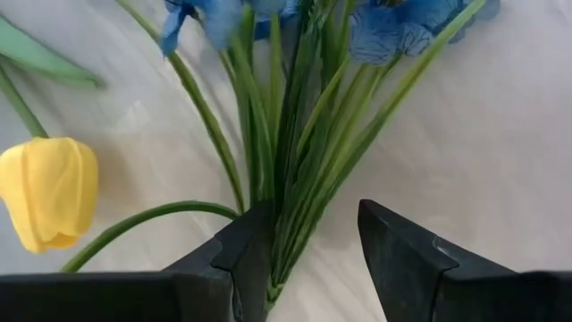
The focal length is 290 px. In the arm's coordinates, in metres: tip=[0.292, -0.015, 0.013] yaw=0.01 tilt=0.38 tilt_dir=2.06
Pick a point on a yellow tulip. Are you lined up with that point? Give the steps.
Yellow tulip: at (49, 193)
Where the gripper would land: (316, 211)
Error right in the picture ≈ -0.094 m
Error up in the picture ≈ 0.009 m
Picture right, in the arm's axes = (cos(yaw), sin(yaw)) = (cos(0.01), sin(0.01)) = (1.000, 0.010)
Picture up, in the arm's axes = (-sin(yaw), cos(yaw)) = (-0.010, 1.000)
Move = error right × picture right + error up × picture up = -0.094 × (1.000, 0.010) + 0.009 × (-0.010, 1.000) = (-0.094, 0.008) m
Goal = tip + move = (0.292, -0.015) + (-0.094, 0.008) = (0.198, -0.007) m
Distance to move = √((-0.094)² + 0.008²) = 0.094 m
Lined up (within 0.02 m)? 0.094 ≥ 0.02, so no
